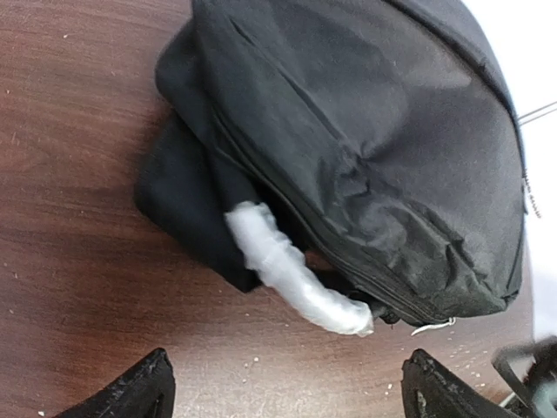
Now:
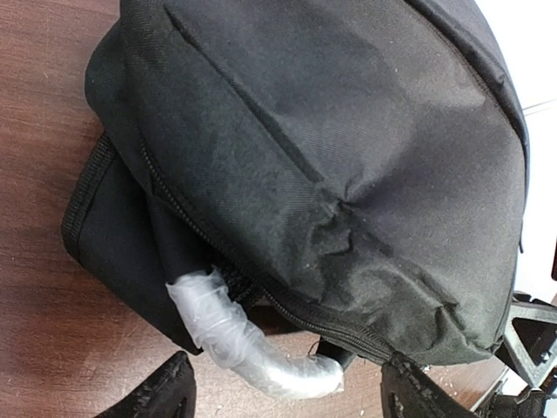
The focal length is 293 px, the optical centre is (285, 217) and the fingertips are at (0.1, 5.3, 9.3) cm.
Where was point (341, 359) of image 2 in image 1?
[371, 305]
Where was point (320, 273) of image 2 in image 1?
[345, 210]
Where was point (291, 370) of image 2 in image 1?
[326, 294]
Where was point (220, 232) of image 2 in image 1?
[269, 169]
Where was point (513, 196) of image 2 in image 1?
[503, 153]
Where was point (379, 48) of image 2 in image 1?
[379, 47]
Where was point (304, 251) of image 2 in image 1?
[332, 191]
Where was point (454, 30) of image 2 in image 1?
[438, 26]
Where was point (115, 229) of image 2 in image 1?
[180, 180]
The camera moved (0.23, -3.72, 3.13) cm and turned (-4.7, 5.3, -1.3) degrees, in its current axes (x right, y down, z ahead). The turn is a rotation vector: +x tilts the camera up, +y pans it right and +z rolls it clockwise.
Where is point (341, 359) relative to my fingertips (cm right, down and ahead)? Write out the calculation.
In image 1: (371, 305)
Lens distortion: too large to triangulate
Estimated depth ≈ 14.6 cm
Right of the camera ≈ 3.1 cm
Down from the camera ≈ 7.7 cm
From the fingertips = (right, down, depth) − fingertips = (3.1, 7.7, 14.6) − (0.1, 5.3, 9.3) = (3.0, 2.4, 5.3) cm
If I closed now, would that point be between the fingertips? no
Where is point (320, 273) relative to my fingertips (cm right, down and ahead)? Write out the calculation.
In image 1: (345, 210)
Lens distortion: small
Corrected for the turn = (345, 210) rotated by (4.7, -5.3, 1.3) degrees = (318, 187)
Disparity in y = 187 − 273 = -86 px
Pixels from centre = 187 − 217 = -30 px
Depth = (focal length × move down − pixels from centre × move ahead) ÷ disparity = (293 × (-3.72) − (-30) × 3.13) ÷ (-86) = (-1089.96 − (-93.9)) ÷ (-86) = -996.06 ÷ (-86) = 11.6 cm
Right of the camera = (x − centre x) × depth ÷ focal length = (320 − 285) × 11.6 ÷ 293 = 1.4 cm
Down from the camera = (y − centre y) × depth ÷ focal length = (273 − 217) × 11.6 ÷ 293 = 2.2 cm
From the fingertips = (right, down, depth) − fingertips = (1.4, 2.2, 11.6) − (0.1, 5.3, 9.3) = (1.3, -3.1, 2.3) cm
If I closed now, would that point be between the fingertips? no
